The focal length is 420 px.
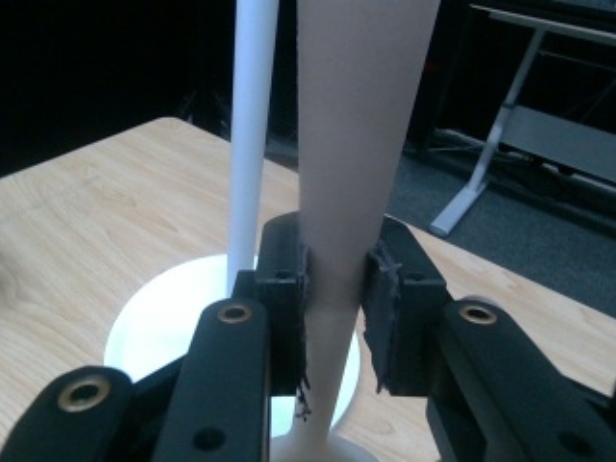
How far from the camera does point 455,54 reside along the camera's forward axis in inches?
62.39

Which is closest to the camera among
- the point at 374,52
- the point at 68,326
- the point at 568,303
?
the point at 374,52

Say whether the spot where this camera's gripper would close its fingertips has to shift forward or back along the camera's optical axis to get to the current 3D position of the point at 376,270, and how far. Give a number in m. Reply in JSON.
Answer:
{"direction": "back", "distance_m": 0.028}

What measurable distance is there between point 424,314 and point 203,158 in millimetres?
558

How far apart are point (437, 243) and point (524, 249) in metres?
1.226

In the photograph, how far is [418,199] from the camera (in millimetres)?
1767

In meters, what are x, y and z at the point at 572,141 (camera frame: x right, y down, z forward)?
(0.927, -0.314, 1.499)

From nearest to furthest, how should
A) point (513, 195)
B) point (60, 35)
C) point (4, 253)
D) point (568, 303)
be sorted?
1. point (4, 253)
2. point (568, 303)
3. point (60, 35)
4. point (513, 195)

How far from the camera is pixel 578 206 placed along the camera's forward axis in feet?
5.999

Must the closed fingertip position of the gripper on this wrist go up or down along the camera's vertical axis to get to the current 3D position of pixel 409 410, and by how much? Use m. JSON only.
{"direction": "down", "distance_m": 0.137}

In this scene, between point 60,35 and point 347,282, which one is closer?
point 347,282

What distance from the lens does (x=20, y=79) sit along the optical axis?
1.256 metres

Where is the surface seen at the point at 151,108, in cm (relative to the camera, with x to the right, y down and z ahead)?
(-64.4, -50.2, 168.6)

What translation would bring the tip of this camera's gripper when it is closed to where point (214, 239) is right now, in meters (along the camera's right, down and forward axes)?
(-0.108, 0.003, 0.352)

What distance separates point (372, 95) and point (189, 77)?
1.710 meters

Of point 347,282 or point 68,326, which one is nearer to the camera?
point 347,282

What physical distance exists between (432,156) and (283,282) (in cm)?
210.1

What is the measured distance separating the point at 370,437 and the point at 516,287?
249 millimetres

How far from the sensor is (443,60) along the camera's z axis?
64.02 inches

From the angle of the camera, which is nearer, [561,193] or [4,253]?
[4,253]

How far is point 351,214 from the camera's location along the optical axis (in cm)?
8.0

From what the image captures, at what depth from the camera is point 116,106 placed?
5.128ft

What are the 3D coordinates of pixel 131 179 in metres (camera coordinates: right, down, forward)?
(-0.229, -0.066, 0.534)

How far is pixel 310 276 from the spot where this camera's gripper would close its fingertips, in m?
0.023

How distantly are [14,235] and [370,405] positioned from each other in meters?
0.398

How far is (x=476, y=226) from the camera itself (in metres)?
1.627

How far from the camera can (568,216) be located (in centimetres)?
175.6
